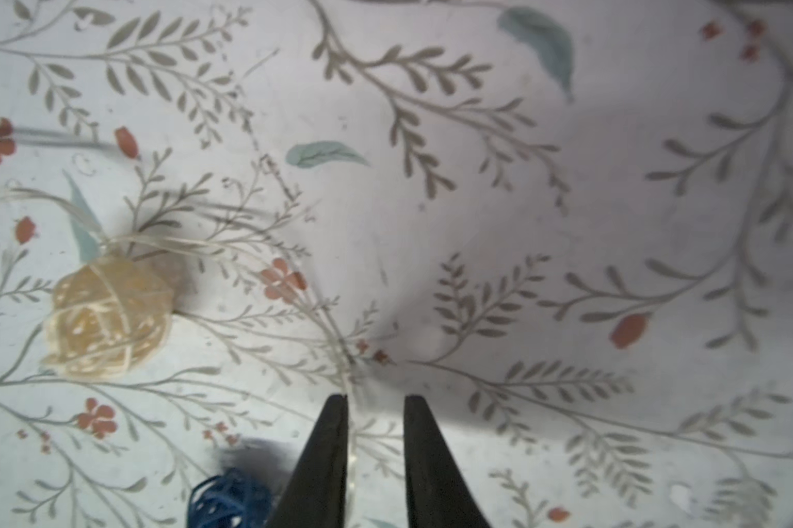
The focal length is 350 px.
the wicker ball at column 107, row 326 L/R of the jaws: left
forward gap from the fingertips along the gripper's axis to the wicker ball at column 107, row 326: 0.01 metres
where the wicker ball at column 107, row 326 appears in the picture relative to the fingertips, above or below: above
